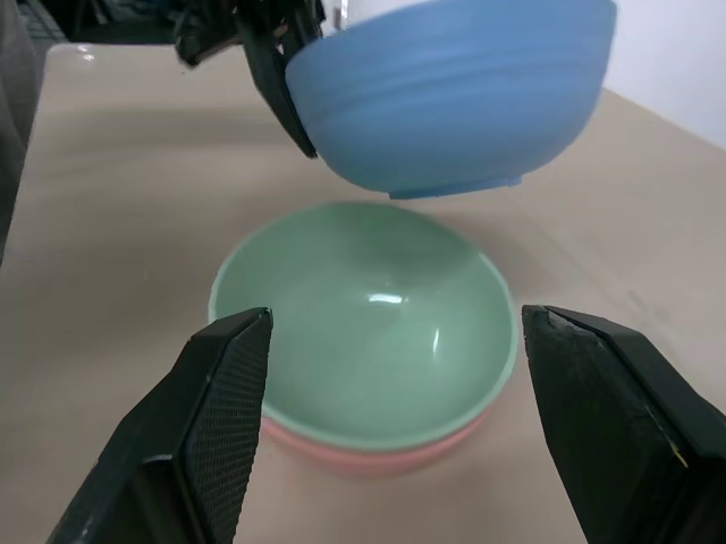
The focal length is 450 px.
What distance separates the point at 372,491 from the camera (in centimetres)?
19.6

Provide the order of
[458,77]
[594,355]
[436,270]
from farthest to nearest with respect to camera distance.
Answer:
1. [436,270]
2. [458,77]
3. [594,355]

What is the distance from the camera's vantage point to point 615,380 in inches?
2.62

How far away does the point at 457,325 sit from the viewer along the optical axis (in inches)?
9.55

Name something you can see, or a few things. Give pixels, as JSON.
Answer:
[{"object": "pink bowl", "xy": [374, 461]}]

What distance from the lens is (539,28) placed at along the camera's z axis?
0.136 metres

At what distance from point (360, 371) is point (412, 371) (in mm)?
29

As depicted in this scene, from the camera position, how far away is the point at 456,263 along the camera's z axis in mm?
243

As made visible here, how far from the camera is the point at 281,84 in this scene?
0.212 metres

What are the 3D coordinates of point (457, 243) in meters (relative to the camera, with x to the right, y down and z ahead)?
(0.055, -0.014, 0.239)

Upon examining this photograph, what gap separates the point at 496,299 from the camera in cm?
22.1

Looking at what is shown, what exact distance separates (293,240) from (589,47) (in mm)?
152

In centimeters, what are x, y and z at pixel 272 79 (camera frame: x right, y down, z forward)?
(-3.9, -9.0, 21.1)

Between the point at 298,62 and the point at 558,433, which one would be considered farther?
the point at 298,62

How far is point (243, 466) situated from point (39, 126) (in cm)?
46.2

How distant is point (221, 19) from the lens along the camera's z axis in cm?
22.6

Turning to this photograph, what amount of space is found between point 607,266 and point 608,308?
5.1 cm

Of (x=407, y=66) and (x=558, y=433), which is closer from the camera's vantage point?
(x=558, y=433)
